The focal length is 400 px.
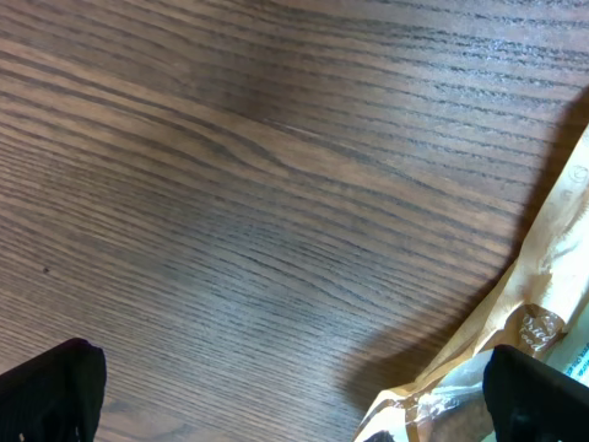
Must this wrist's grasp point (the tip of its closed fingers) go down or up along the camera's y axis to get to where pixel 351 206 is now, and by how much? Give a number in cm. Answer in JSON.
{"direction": "up", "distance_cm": 4.0}

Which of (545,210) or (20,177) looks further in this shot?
(20,177)

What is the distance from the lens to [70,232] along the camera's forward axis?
177 mm

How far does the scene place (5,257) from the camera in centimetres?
18.6

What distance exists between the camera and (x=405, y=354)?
17.8cm

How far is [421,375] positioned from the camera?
18.0 centimetres

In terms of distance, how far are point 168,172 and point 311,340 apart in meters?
0.10

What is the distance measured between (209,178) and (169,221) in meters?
0.03

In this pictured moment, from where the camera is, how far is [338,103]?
14.5cm

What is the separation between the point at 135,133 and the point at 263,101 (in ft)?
0.18

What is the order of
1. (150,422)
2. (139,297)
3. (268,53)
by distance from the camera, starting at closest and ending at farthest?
(268,53), (139,297), (150,422)

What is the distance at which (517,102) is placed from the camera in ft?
0.45

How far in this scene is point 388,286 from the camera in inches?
6.60

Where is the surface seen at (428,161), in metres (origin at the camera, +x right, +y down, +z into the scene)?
(0.050, -0.022, 0.148)

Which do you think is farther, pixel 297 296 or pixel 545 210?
pixel 297 296

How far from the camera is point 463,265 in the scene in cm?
16.0

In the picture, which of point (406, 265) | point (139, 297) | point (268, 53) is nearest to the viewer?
point (268, 53)

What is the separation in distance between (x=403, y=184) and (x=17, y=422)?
0.13 metres

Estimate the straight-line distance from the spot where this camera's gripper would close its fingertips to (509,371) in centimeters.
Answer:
5.0

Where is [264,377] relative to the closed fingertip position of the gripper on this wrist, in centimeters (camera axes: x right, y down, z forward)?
(-1.3, 4.2, 9.7)

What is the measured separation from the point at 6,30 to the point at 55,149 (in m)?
0.05

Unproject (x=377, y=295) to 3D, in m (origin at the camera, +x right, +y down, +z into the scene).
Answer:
(0.035, 0.032, 0.170)

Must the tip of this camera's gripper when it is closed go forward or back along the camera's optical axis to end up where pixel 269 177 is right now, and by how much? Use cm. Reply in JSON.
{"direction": "forward", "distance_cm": 6.2}

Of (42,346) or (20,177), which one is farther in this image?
(42,346)

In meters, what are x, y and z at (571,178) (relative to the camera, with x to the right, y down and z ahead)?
(0.099, -0.015, 0.143)

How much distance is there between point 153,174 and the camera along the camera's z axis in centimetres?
16.3

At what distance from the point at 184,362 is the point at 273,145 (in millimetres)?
116
